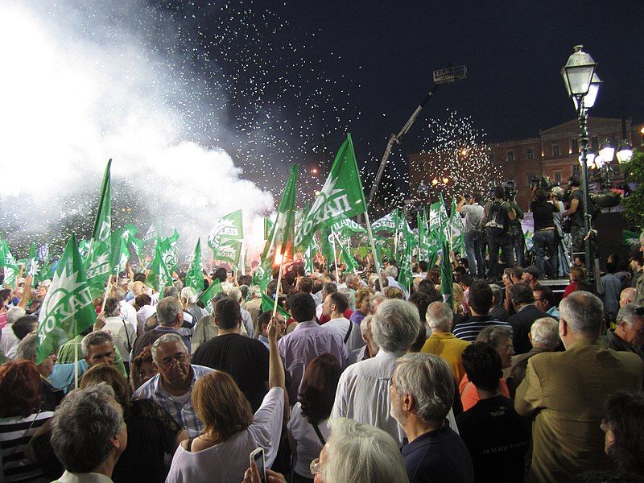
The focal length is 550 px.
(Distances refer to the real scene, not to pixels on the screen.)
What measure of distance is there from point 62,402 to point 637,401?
10.2 feet

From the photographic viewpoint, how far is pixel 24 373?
4.03m

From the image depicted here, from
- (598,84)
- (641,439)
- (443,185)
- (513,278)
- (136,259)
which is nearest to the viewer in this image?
(641,439)

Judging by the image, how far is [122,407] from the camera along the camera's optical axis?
3660 millimetres

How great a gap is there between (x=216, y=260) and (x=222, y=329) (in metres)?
8.36

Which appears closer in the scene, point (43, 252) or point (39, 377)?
point (39, 377)

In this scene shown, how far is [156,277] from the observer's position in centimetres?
1253

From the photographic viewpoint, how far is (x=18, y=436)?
12.8 feet

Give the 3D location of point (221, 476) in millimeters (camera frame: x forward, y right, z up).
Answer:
(3158, -579, -1361)

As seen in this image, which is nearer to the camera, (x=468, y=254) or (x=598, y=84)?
(x=598, y=84)

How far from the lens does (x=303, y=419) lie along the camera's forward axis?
168 inches

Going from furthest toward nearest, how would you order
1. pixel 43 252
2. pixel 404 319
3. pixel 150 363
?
1. pixel 43 252
2. pixel 150 363
3. pixel 404 319

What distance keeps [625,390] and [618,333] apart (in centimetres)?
263

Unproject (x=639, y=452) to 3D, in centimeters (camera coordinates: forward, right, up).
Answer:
(251, 146, -97)

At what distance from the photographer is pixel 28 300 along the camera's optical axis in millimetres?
12477

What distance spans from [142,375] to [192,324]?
10.7 ft

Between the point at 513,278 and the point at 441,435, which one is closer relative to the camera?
the point at 441,435

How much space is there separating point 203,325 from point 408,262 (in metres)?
4.88

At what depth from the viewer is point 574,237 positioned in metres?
12.7

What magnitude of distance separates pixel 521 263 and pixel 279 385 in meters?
9.95

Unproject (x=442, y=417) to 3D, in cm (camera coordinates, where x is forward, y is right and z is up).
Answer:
(294, 65, -95)

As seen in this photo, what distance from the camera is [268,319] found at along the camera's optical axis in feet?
22.5

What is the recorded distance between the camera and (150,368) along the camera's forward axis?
5.17 metres
